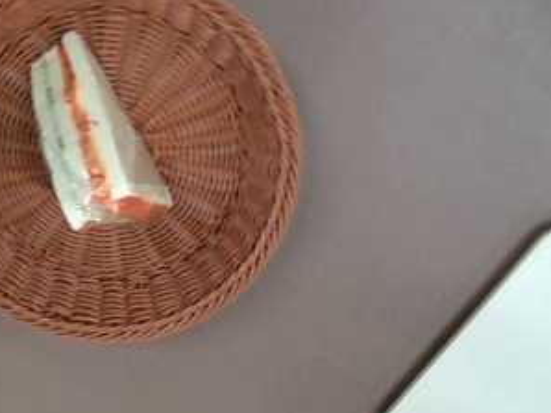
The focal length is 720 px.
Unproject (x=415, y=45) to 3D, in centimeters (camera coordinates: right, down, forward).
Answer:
(10.4, -12.3, 57.3)

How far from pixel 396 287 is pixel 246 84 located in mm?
225

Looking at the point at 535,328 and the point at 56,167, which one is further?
the point at 535,328

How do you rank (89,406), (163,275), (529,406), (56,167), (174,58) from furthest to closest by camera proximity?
(529,406), (89,406), (163,275), (174,58), (56,167)

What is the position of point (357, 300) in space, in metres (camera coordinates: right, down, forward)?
(0.068, 0.081, 0.636)

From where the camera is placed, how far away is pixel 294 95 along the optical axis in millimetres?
574

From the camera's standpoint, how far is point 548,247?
63.6 centimetres

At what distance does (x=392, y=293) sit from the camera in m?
0.637

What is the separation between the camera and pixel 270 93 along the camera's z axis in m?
0.512

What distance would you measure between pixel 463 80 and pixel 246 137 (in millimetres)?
173

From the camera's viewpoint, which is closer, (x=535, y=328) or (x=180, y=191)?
(x=180, y=191)

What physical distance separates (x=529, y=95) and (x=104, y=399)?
440mm

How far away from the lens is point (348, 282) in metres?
0.630

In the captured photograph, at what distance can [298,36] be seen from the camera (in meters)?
0.560

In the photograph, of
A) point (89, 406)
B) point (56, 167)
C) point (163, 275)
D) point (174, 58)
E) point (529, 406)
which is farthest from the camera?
point (529, 406)

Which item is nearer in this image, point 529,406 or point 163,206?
point 163,206

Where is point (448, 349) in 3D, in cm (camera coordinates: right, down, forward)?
(14.7, 12.5, 65.7)

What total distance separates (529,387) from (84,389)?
1.307ft

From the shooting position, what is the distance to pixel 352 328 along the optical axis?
2.112ft

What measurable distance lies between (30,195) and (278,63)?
223 mm

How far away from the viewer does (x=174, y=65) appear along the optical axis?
0.538 metres

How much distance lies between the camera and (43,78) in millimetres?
506

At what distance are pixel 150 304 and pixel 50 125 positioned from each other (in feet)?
0.564
